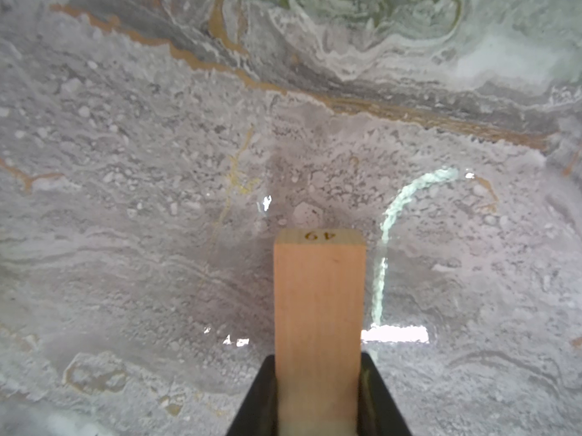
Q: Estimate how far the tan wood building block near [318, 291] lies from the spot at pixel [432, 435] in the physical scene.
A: Approx. 3.6 inches.
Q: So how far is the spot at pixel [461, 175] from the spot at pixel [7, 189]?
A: Approx. 5.9 inches.
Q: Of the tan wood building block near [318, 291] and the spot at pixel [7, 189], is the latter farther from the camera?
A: Yes.
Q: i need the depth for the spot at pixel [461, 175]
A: Approx. 3.6 inches.
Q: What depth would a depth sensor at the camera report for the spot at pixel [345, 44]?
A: Approx. 3.4 inches.
